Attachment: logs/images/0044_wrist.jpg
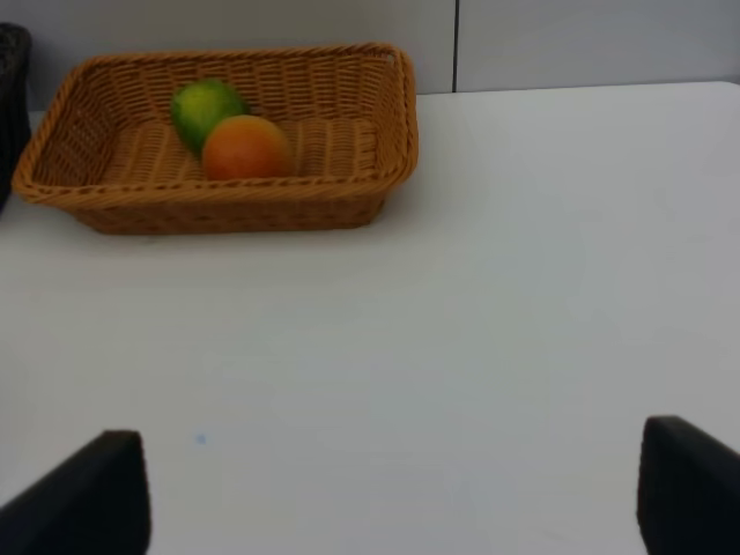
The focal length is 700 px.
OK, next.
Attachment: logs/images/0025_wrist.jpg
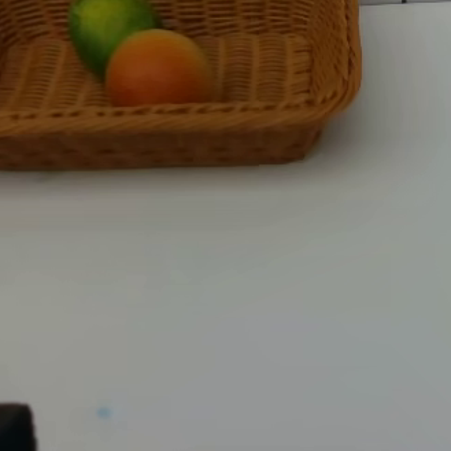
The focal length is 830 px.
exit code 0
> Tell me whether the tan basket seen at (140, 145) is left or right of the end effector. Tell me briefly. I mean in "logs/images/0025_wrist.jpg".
Left!
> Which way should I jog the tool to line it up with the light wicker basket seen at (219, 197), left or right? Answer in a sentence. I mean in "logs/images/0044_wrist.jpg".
I'm going with left.
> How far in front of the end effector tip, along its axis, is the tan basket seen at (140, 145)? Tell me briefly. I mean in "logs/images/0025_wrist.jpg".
Looks like 0.405 metres.
